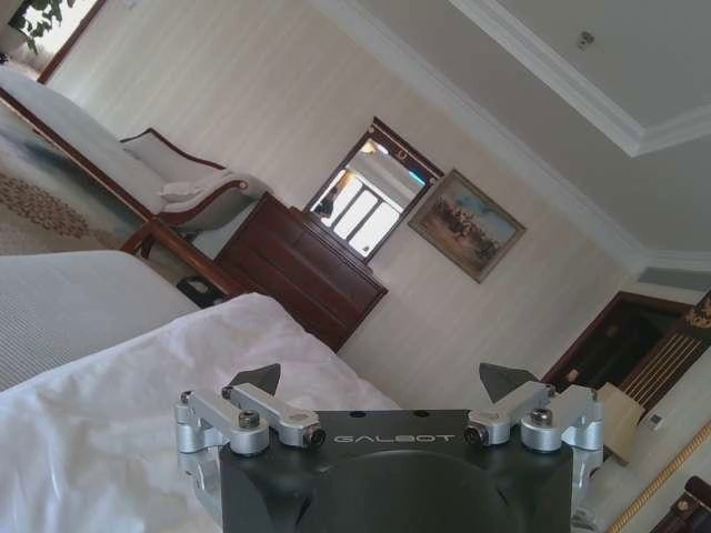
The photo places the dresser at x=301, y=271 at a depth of 3.29 m.
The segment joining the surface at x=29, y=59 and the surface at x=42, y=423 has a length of 5.09 m.
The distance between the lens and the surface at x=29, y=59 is 4.15 m.
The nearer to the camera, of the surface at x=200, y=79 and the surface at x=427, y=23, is the surface at x=427, y=23.
